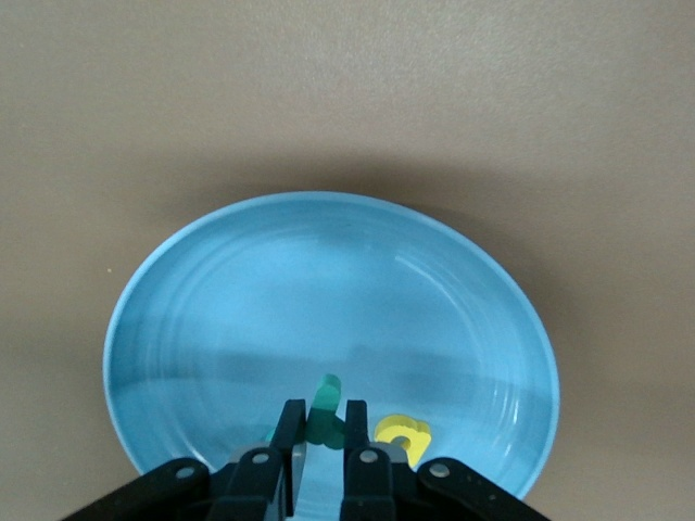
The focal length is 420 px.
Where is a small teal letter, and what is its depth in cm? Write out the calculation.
Position in the image: (324, 413)
Edge pixels: (324, 376), (324, 445)
Apparent size = 445 − 376 = 69 px
Actual size ≈ 2.5 cm
Depth = focal length × actual size ÷ apparent size = 420 × 2.5 ÷ 69 = 15.2 cm
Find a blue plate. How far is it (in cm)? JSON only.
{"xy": [326, 282], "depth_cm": 18.6}
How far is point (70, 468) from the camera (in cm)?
24.4
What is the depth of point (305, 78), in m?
0.161
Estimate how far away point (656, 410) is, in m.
0.199
